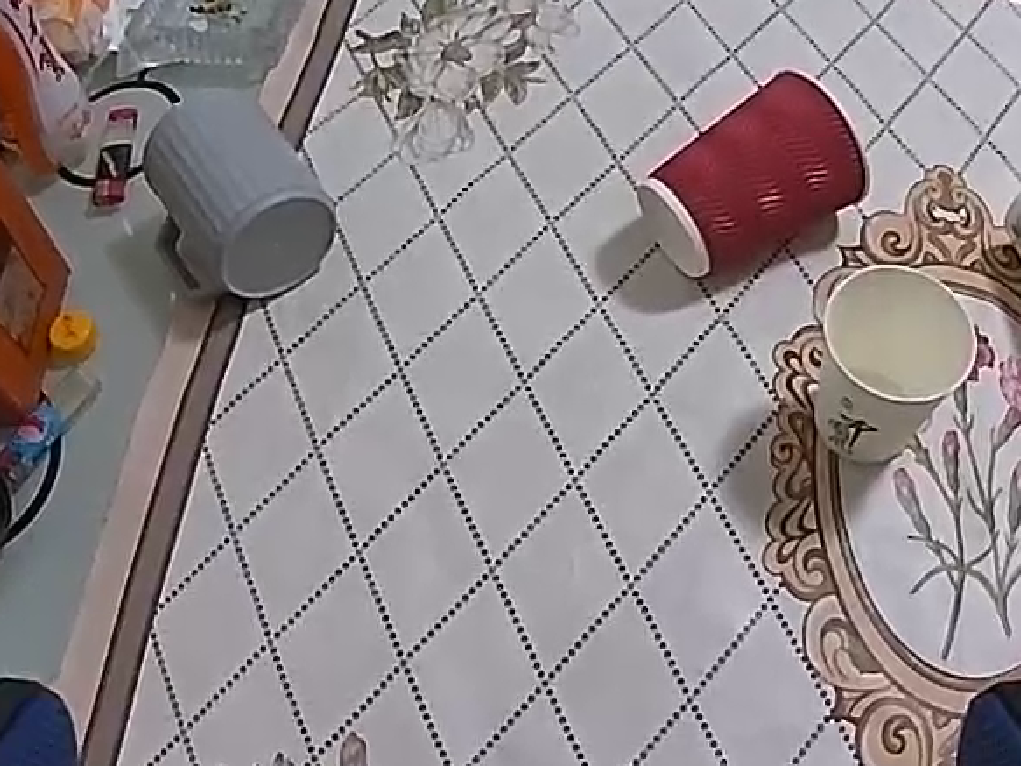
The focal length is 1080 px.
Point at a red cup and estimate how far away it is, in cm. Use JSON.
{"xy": [780, 160], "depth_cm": 55.5}
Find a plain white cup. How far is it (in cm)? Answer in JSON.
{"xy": [897, 333], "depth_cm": 48.7}
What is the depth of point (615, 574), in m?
0.517
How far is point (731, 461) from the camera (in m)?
0.544
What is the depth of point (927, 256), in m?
0.598
